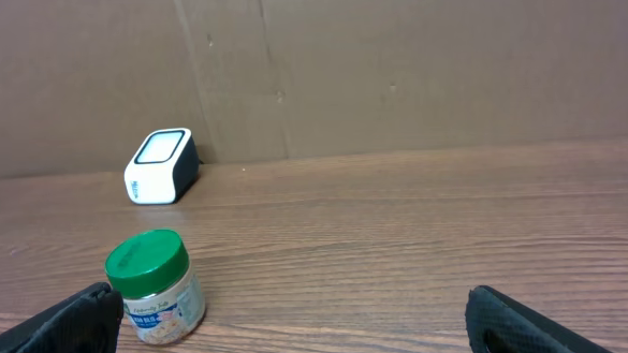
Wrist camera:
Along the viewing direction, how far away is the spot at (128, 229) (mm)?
Somewhere near 501 millimetres.

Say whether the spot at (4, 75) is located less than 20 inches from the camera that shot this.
No

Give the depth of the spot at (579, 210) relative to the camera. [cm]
Its depth is about 40.5 centimetres.

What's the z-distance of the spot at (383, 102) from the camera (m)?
0.587 metres or so.

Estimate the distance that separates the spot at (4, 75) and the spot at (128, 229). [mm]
Approximately 499 millimetres.

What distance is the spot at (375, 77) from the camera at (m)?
Roughly 0.571 metres from the viewpoint.

